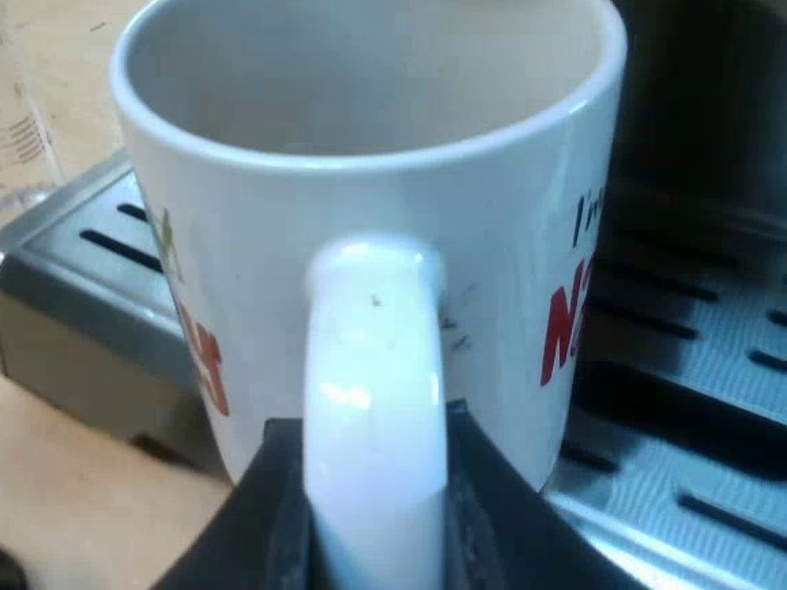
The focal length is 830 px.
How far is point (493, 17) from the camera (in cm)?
16.8
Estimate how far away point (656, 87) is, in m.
0.229
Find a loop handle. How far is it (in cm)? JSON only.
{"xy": [373, 398], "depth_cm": 9.2}
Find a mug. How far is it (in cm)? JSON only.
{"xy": [366, 194], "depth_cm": 11.3}
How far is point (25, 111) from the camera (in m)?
0.331
